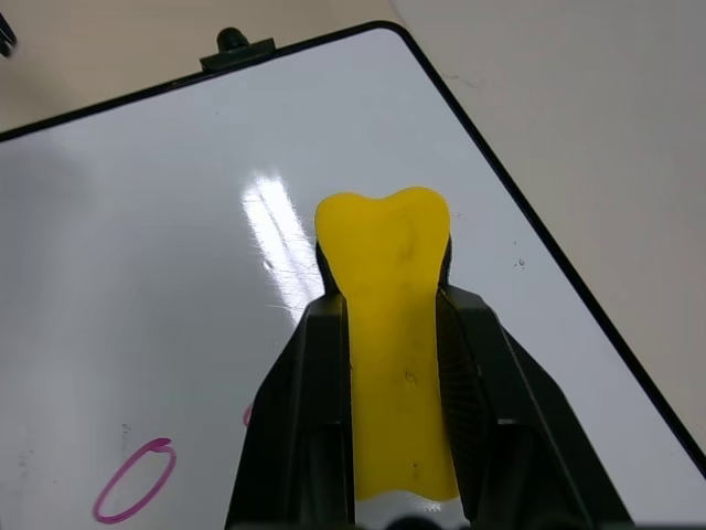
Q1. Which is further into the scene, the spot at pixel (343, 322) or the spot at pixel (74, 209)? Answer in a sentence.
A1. My answer is the spot at pixel (74, 209).

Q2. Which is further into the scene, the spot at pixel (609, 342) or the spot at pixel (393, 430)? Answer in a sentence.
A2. My answer is the spot at pixel (609, 342).

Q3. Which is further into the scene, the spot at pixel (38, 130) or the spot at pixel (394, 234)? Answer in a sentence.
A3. My answer is the spot at pixel (38, 130).

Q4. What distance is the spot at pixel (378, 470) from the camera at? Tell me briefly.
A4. Somewhere near 85 millimetres.

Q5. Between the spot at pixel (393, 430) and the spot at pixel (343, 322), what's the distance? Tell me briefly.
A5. 25 millimetres

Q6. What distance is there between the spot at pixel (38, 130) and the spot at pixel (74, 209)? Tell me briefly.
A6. Looks like 38 millimetres.

